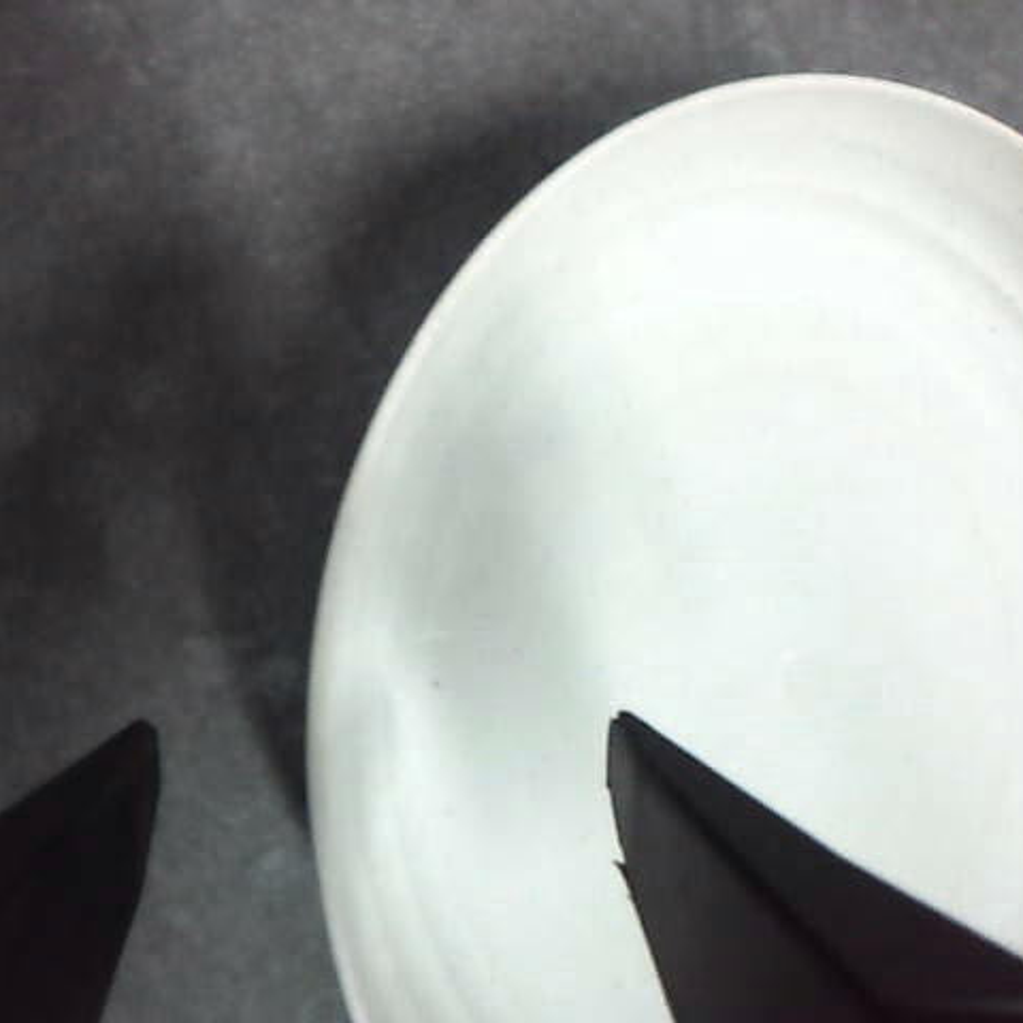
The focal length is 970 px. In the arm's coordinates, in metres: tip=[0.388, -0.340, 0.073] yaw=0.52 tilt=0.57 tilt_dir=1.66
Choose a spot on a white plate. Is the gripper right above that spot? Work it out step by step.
White plate: pixel (704, 469)
Spot straight below the gripper: (358, 735)
Gap right in the picture ≈ 0.069 m
Gap up in the picture ≈ 0.046 m
Picture right, in the arm's axes = (cos(yaw), sin(yaw)) = (cos(0.52), sin(0.52)) = (0.868, 0.497)
Picture up, in the arm's axes = (-sin(yaw), cos(yaw)) = (-0.497, 0.868)
Move = gap right × picture right + gap up × picture up = 0.069 × (0.868, 0.497) + 0.046 × (-0.497, 0.868) = (0.037, 0.074) m
Goal = tip + move = (0.388, -0.340) + (0.037, 0.074) = (0.425, -0.266) m
Distance to move = √(0.037² + 0.074²) = 0.083 m
Lined up (within 0.02 m)? 0.083 ≥ 0.02, so no
